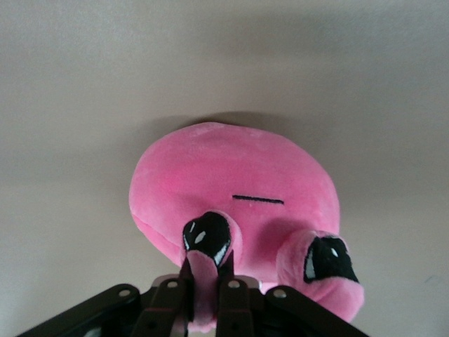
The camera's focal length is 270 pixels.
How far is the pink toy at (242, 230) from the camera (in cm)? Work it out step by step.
Actual size ≈ 13.4 cm
Opposite edges: (164, 253), (338, 204)
Apparent size = √((338 - 164)² + (253 - 204)²) = 181 px
Distance from the camera = focal length × actual size / apparent size = 270 × 13.4 / 181 = 20.0 cm
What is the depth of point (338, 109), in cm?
28.0
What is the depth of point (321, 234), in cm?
16.3
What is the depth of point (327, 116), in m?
0.28
